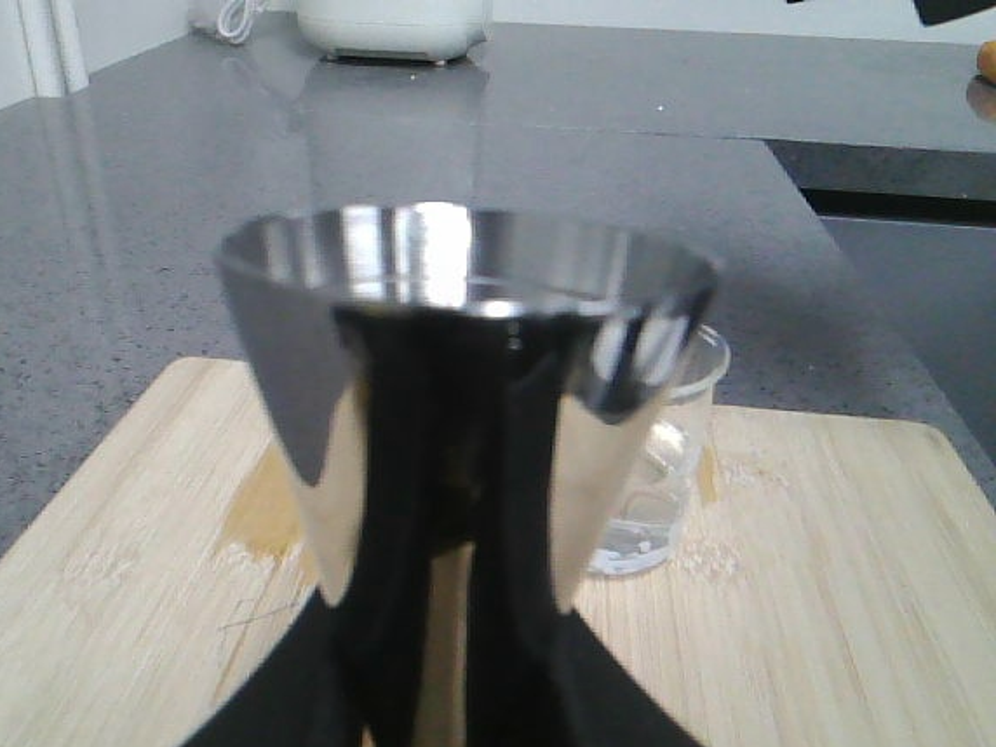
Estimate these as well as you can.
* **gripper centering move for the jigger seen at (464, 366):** right: 0.001 m / up: 0.052 m
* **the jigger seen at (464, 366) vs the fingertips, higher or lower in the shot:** higher
